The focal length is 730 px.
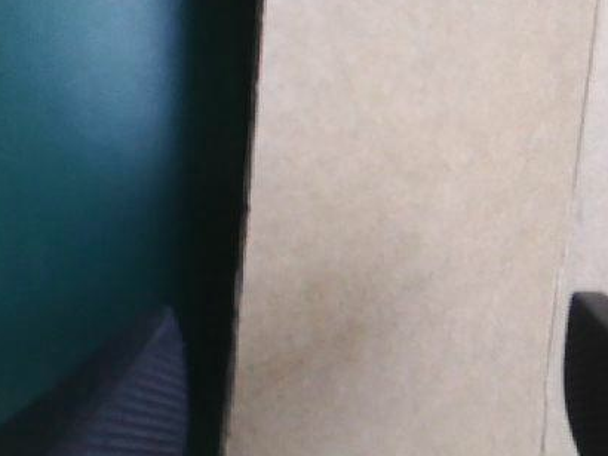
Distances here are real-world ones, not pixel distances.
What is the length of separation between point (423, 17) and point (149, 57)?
0.160 feet

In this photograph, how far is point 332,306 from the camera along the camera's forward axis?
0.447 feet

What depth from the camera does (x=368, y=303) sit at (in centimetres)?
14.0

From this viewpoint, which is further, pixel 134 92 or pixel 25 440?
pixel 134 92

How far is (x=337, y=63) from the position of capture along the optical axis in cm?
12.4

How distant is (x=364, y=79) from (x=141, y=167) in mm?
41

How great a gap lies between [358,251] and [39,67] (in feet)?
0.203

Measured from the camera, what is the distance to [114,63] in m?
0.121

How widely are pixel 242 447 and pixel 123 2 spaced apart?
79mm

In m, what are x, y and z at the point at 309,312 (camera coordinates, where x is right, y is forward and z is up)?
(0.001, 0.134, -0.015)

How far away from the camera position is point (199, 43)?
12.6 cm

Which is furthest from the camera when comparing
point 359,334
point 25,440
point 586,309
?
point 359,334

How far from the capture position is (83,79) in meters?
0.120

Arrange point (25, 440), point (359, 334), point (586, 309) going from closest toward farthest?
point (25, 440), point (586, 309), point (359, 334)

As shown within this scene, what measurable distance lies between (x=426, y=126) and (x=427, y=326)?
1.62 inches

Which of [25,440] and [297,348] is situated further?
[297,348]

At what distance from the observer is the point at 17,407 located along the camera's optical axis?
0.131 m

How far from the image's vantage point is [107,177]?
0.413 feet

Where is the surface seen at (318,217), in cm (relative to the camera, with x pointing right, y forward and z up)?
(0.2, 13.0, 0.2)

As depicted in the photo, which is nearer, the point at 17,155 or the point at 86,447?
the point at 86,447

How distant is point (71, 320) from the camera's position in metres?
0.131

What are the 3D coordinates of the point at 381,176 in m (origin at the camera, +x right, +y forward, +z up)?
(0.014, 0.134, 0.010)

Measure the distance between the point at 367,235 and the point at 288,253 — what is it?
0.054 feet
